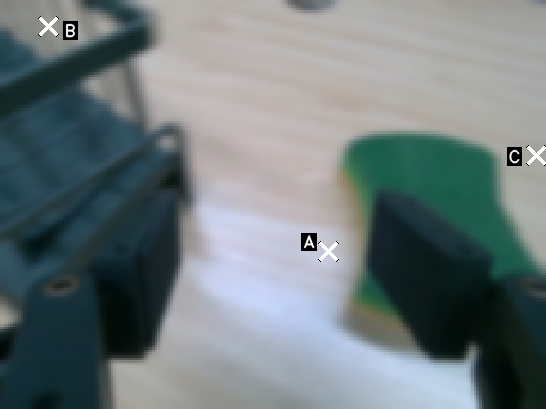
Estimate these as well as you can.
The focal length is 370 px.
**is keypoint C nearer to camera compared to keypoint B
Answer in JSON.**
{"estimate": true}

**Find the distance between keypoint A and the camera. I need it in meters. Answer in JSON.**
{"estimate_m": 0.188}

